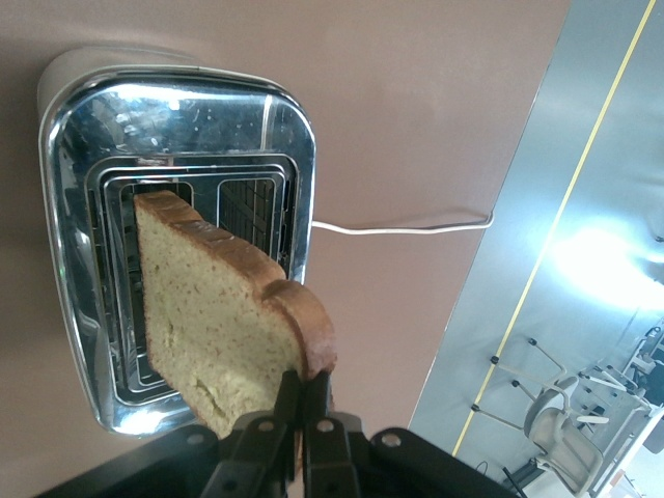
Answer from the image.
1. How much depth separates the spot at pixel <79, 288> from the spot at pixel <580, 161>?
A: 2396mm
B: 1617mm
A
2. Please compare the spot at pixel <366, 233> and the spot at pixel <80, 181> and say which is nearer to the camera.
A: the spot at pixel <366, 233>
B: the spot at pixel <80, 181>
B
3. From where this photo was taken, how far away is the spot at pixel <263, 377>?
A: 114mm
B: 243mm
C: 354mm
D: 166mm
D
